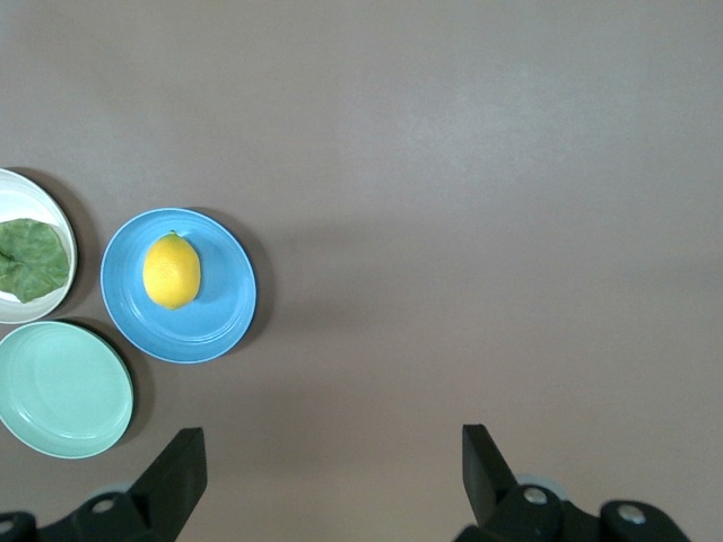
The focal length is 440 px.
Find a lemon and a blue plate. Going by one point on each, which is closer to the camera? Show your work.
Lemon: at (172, 271), depth ~ 49.2 cm
Blue plate: at (226, 317), depth ~ 55.4 cm
Comparison: 49.2 < 55.4
Answer: lemon
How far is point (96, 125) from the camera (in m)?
0.526
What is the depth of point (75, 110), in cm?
52.4
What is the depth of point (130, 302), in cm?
55.4
